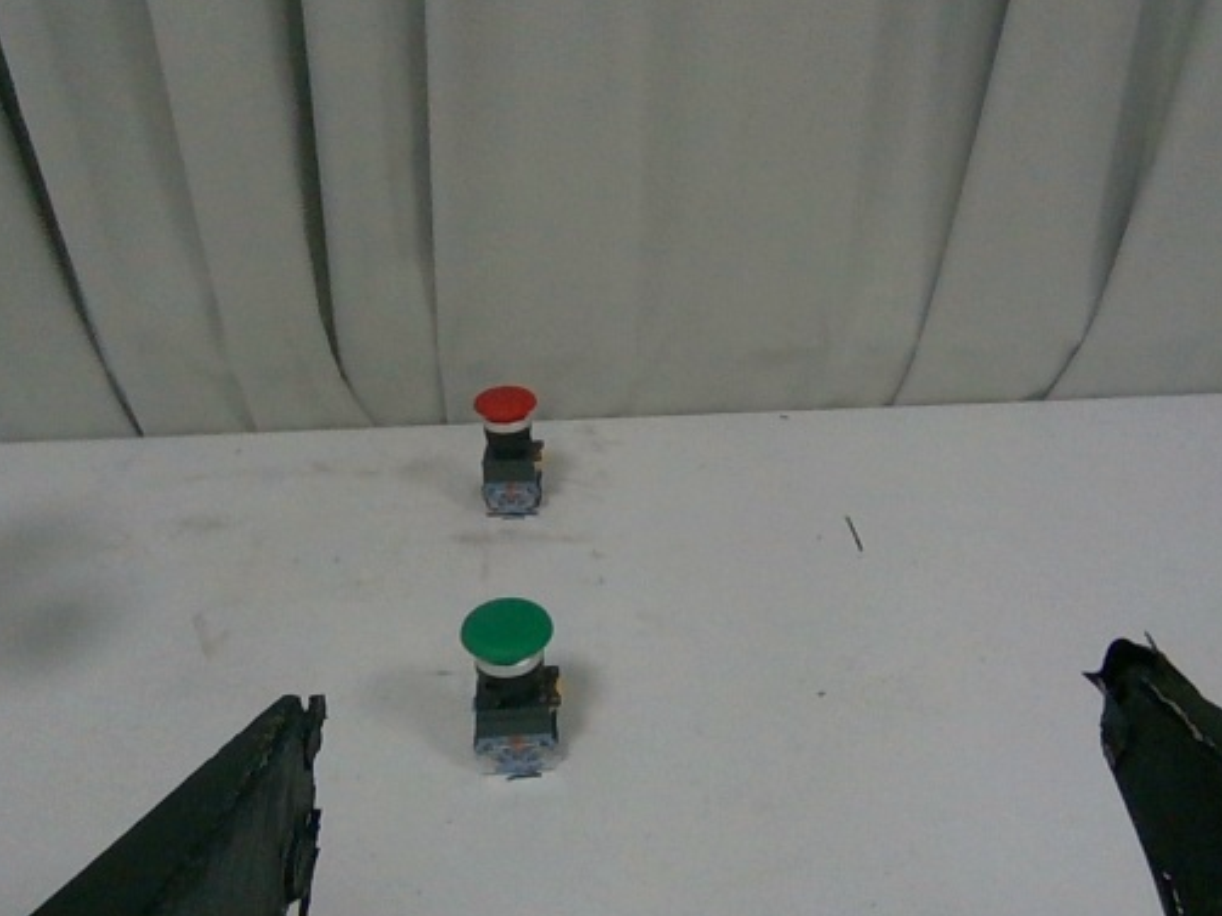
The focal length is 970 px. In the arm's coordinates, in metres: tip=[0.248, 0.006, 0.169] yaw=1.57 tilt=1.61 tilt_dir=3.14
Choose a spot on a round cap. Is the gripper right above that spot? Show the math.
Round cap: pixel (504, 630)
Going straight down, the gripper lands: below the picture
Gap right in the picture ≈ -0.052 m
Gap up in the picture ≈ 0.248 m
Picture right, in the arm's axes = (cos(yaw), sin(yaw)) = (cos(1.57), sin(1.57)) = (0.001, 1.000)
Picture up, in the arm's axes = (-sin(yaw), cos(yaw)) = (-1.000, 0.001)
Move = gap right × picture right + gap up × picture up = -0.052 × (0.001, 1.000) + 0.248 × (-1.000, 0.001) = (-0.248, -0.052) m
New position = tip + move = (0.248, 0.006) + (-0.248, -0.052) = (0.000, -0.046) m
Length of the move = √((-0.248)² + (-0.052)²) = 0.253 m
Lined up (within 0.02 m)? 0.253 ≥ 0.02, so no
